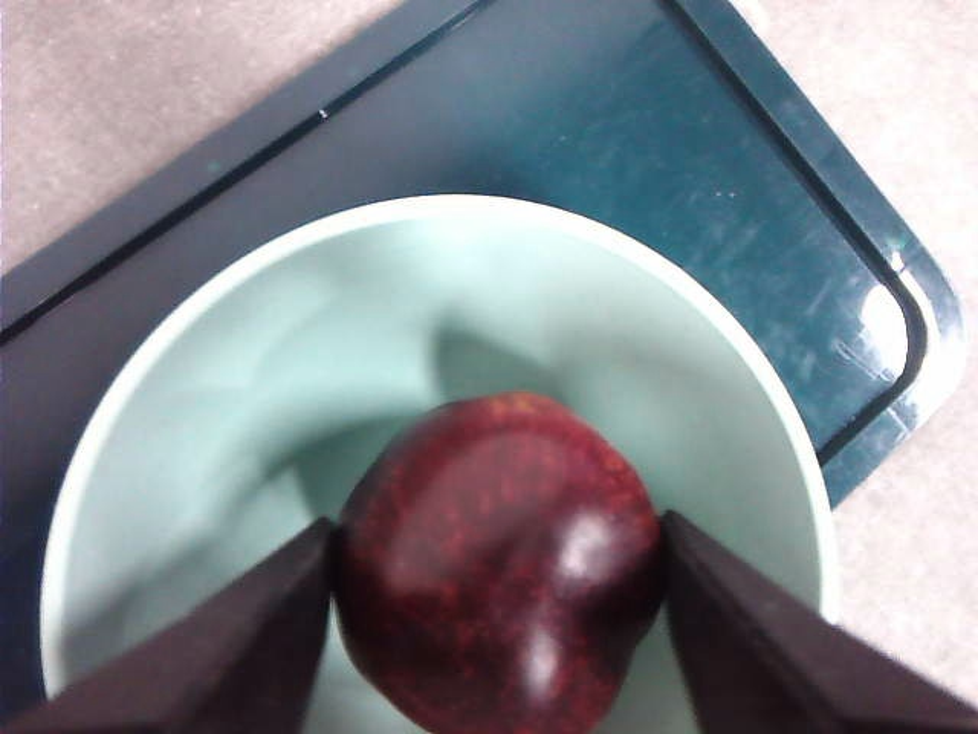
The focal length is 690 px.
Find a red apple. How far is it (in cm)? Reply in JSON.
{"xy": [500, 549], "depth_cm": 9.7}
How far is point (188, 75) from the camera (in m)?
0.167
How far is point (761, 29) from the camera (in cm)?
19.0
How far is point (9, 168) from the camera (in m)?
0.159
